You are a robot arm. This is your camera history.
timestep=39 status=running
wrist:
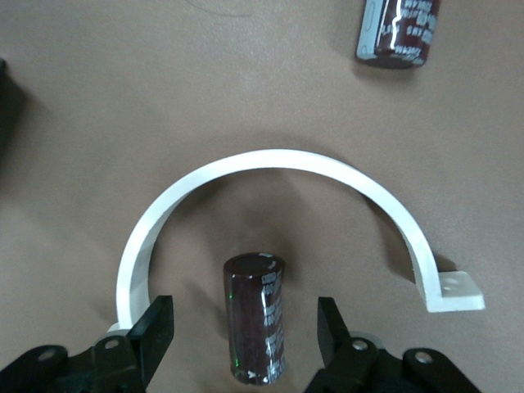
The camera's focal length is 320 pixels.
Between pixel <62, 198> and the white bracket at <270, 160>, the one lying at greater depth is pixel <62, 198>.
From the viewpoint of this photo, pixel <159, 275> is 181 millimetres away.
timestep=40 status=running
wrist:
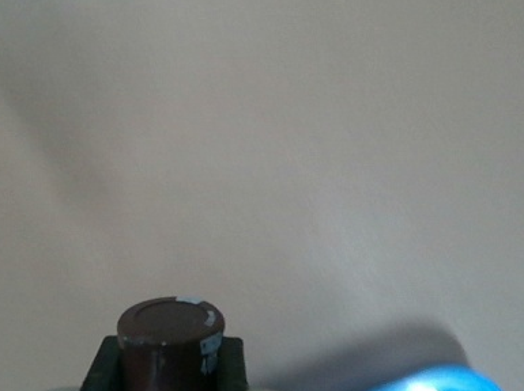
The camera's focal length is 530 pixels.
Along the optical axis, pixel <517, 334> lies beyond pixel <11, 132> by 66 millimetres.
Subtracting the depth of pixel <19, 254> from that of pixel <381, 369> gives 45 millimetres.
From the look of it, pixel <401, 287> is 316 millimetres from the camera.
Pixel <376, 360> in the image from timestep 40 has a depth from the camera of 326 millimetres.
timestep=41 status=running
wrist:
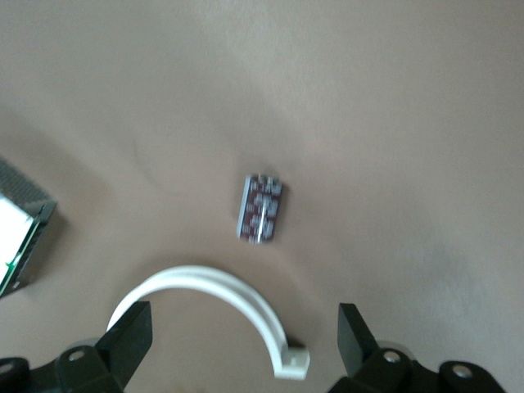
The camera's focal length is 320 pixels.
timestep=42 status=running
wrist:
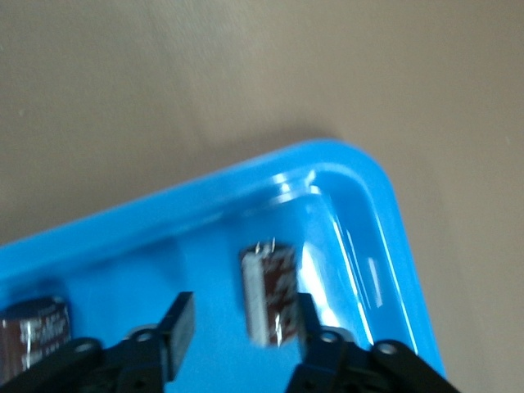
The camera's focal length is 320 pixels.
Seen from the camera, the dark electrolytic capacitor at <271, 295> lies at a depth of 145 millimetres.
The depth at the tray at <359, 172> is 146 millimetres.
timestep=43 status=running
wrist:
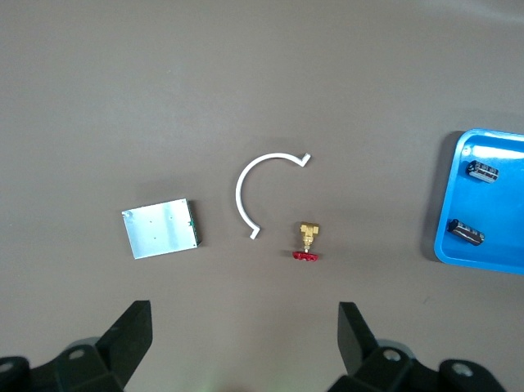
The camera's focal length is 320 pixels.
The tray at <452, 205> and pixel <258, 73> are 461 millimetres apart.
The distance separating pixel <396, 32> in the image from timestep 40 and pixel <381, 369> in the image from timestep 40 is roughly 196 millimetres.
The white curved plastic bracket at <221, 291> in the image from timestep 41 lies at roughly 254 millimetres from the camera.
